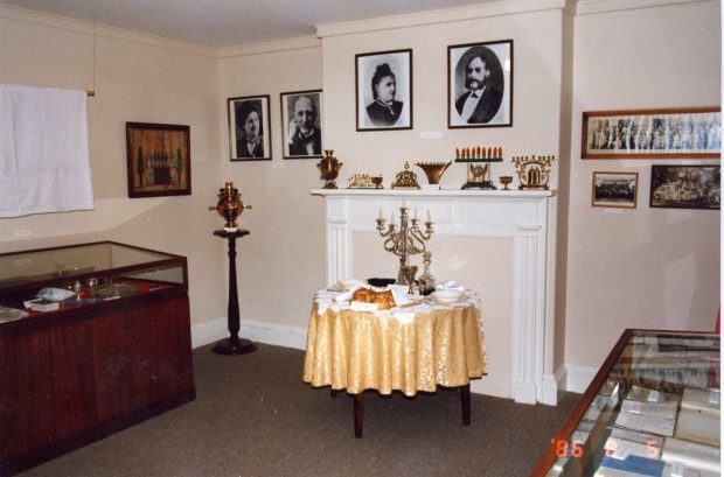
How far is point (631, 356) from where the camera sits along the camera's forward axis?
8.41 feet

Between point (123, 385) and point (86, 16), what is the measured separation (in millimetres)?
2598

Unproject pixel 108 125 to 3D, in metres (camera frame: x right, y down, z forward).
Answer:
(-1.95, -0.87, 4.89)

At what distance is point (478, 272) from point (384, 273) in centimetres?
75

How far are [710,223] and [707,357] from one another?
185 centimetres

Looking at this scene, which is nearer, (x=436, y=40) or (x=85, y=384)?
(x=85, y=384)

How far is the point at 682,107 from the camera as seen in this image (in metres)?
4.05

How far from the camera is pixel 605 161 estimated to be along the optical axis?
4.32 meters

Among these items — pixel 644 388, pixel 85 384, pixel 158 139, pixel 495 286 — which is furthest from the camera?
pixel 158 139

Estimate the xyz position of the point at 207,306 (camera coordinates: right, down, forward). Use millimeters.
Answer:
(-1421, 622, 5863)

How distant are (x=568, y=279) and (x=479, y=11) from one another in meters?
1.97

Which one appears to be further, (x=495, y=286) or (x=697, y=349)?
(x=495, y=286)

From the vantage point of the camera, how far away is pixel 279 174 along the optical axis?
18.5ft

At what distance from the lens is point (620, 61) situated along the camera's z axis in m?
4.19

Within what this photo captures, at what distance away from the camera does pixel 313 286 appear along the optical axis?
18.3 feet

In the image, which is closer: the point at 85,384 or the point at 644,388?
the point at 644,388

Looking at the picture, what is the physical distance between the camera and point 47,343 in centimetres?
358

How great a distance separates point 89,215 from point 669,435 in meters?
4.15

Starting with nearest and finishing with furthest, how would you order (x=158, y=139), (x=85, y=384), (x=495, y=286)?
(x=85, y=384)
(x=495, y=286)
(x=158, y=139)

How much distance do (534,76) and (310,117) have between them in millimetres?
1980

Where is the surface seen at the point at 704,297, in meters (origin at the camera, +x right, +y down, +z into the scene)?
(2.21, 0.38, 4.11)

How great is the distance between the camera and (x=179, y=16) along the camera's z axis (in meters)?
4.54

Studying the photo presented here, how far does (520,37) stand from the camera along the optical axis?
167 inches
